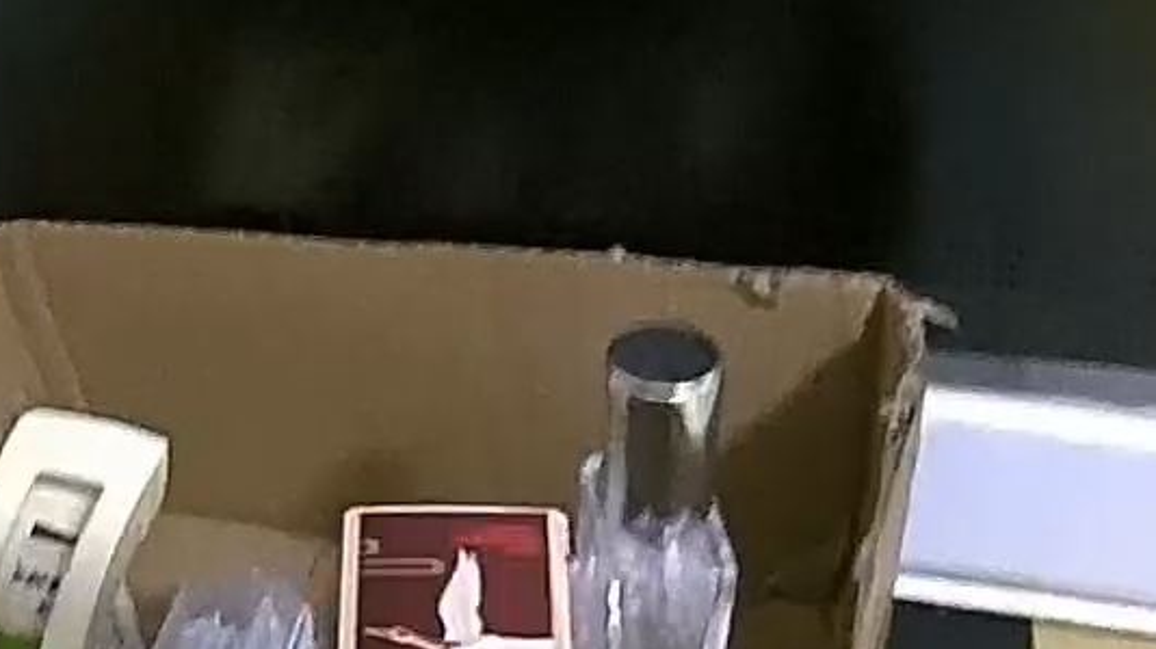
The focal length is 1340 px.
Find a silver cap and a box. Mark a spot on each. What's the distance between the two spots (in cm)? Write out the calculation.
Silver cap: pixel (663, 371), depth ≈ 19.7 cm
Box: pixel (314, 379), depth ≈ 33.5 cm
Offset in the image plane ≈ 6.5 cm
Depth offset = 33.5 - 19.7 = 13.8 cm
Total distance = √(offset in the image plane² + depth offset²) = √(6.5² + 13.8²) = 15.3 cm
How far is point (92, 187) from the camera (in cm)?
32.4
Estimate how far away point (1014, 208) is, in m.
0.26
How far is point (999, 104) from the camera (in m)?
0.24
